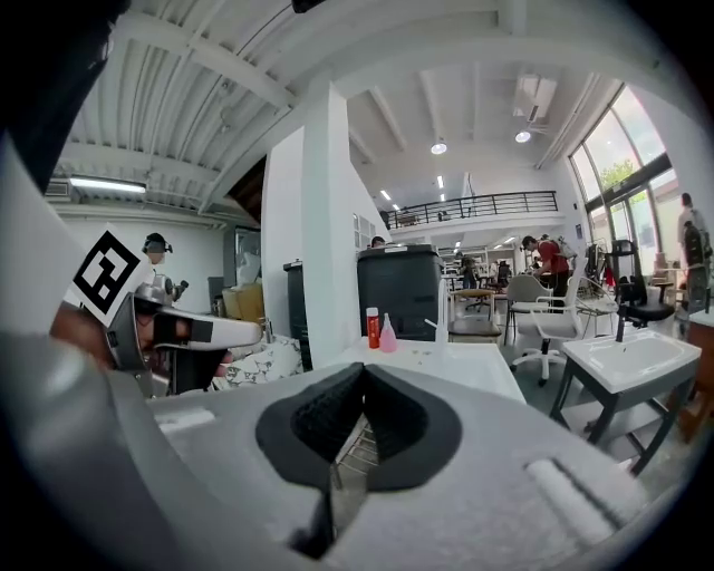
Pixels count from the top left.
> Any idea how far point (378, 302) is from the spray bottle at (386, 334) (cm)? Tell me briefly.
The distance of point (378, 302) from the spray bottle at (386, 334) is about 25.3 centimetres.
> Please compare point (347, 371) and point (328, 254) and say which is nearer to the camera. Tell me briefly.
For point (347, 371) versus point (328, 254), closer to the camera is point (347, 371).
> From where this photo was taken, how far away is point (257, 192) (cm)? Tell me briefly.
From the lens, point (257, 192) is about 228.4 centimetres away.
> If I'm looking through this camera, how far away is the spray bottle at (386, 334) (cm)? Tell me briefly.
The range from the camera to the spray bottle at (386, 334) is 82.2 centimetres.
